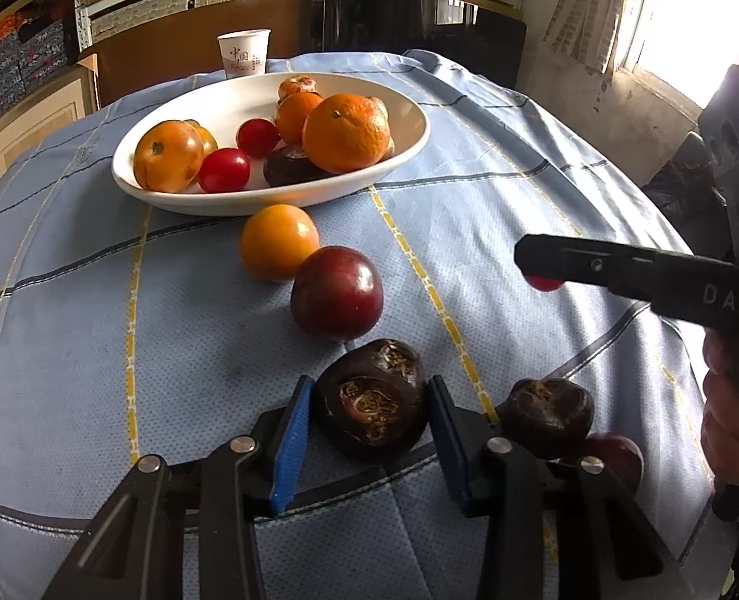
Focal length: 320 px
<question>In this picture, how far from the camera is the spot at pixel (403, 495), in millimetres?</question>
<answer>106</answer>
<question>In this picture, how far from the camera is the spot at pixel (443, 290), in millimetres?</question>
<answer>168</answer>
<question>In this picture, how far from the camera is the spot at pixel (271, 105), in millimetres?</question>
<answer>284</answer>
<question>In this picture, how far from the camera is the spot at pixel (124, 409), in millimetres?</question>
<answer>109</answer>
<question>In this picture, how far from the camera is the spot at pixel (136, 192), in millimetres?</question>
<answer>142</answer>
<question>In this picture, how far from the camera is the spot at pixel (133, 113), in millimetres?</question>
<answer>315</answer>
